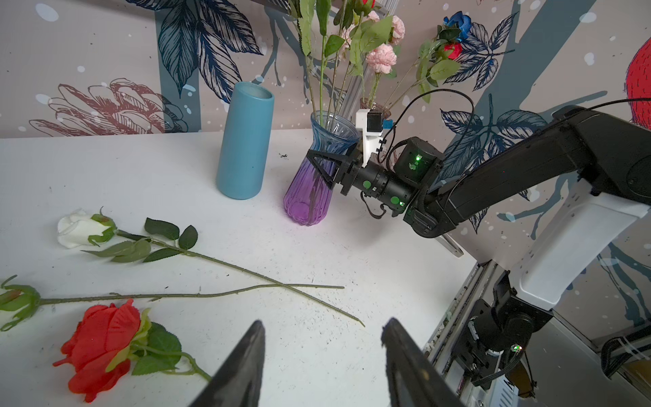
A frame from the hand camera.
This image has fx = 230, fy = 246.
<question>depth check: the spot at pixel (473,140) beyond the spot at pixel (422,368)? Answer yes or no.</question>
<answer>yes</answer>
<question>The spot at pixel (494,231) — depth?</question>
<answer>about 0.692 metres</answer>
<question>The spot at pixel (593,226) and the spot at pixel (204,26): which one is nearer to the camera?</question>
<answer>the spot at pixel (593,226)</answer>
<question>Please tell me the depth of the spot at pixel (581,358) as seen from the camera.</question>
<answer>about 0.538 metres</answer>
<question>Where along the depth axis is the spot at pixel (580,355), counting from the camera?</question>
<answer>about 0.547 metres</answer>
